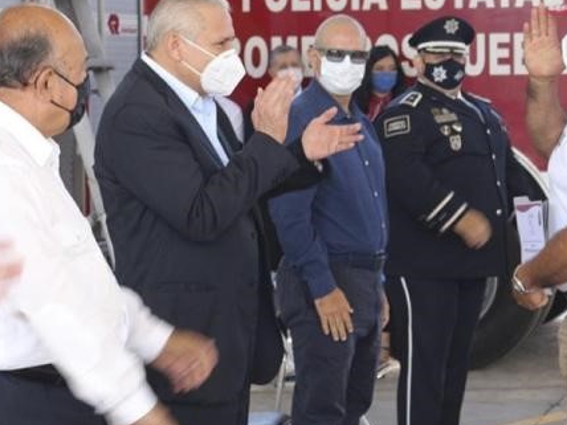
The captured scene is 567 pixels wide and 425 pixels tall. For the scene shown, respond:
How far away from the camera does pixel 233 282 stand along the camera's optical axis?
6.39m

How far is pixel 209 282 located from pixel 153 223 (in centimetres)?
21

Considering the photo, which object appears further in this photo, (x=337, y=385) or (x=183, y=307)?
(x=337, y=385)

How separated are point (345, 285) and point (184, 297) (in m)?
1.83

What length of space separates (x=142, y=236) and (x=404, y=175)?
2.92 m

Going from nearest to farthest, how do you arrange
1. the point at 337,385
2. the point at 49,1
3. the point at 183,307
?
the point at 183,307
the point at 337,385
the point at 49,1

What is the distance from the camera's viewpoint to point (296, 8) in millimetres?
12358

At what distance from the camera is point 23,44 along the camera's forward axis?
5278mm

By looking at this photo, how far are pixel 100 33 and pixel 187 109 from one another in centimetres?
568

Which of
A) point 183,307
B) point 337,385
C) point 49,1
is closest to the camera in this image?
point 183,307

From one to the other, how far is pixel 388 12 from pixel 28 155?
7161 millimetres

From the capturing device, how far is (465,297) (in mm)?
9484

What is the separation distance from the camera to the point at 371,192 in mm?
8252

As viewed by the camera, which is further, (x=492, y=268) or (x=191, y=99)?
(x=492, y=268)

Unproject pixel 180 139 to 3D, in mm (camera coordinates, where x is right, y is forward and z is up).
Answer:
(-256, 6310, 181)

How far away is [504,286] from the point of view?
12269mm

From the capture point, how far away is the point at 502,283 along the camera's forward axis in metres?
12.3

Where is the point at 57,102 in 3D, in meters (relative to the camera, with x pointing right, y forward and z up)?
(-0.47, 5.31, 0.23)

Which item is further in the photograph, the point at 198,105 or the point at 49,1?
the point at 49,1

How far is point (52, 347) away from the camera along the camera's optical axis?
4927 millimetres

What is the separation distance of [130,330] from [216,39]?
4.29 ft

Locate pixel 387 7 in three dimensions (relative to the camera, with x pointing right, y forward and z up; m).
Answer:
(0.50, 12.19, 0.99)

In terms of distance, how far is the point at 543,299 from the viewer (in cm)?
692
